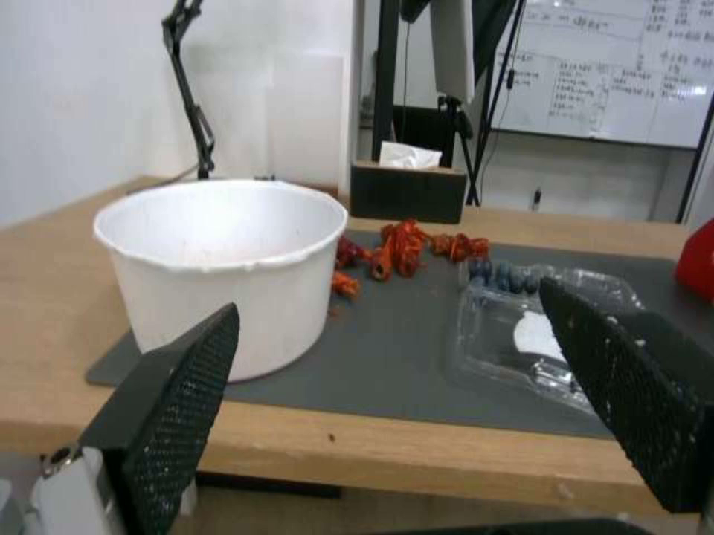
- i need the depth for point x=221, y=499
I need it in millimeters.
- 1149 mm.
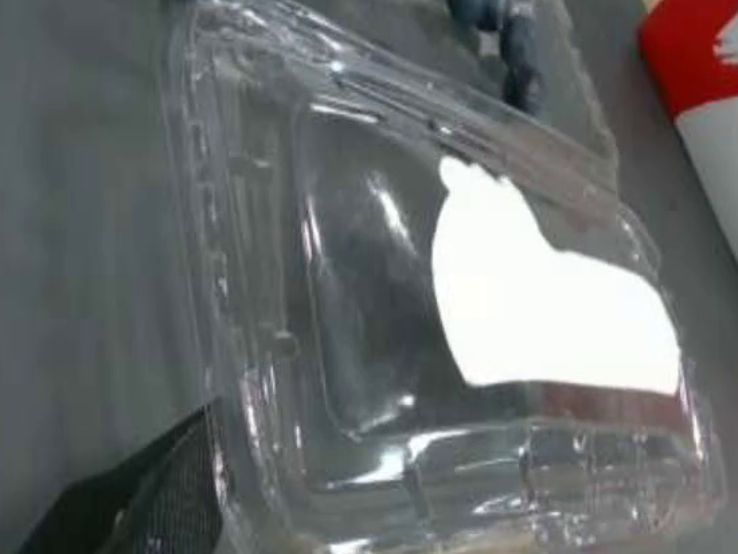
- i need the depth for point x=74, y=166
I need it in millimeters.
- 160 mm.
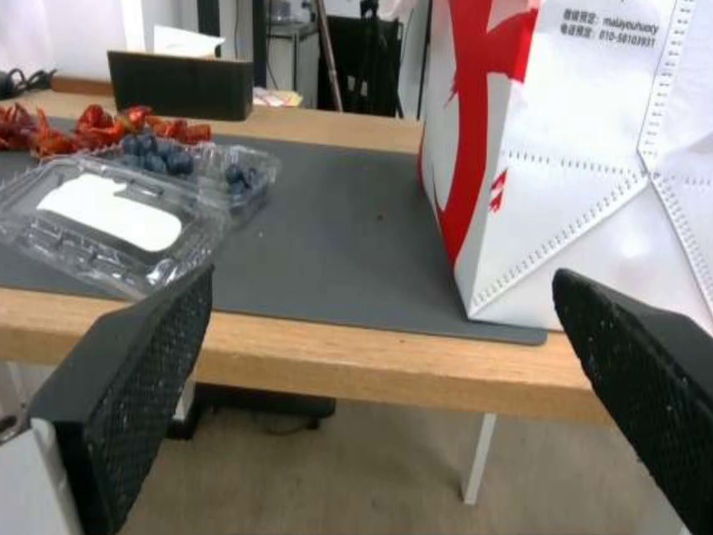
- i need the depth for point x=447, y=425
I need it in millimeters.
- 1356 mm.
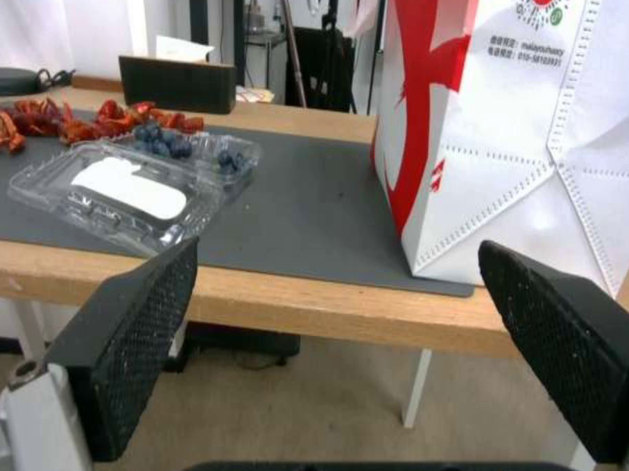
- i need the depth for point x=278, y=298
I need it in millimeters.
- 270 mm.
